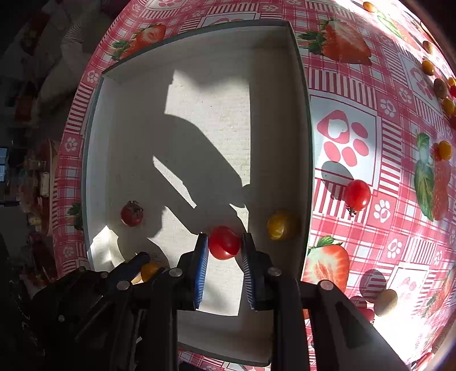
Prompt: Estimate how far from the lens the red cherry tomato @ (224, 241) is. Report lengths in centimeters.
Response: 12 cm

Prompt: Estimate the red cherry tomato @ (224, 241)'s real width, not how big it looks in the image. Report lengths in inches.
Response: 1 in

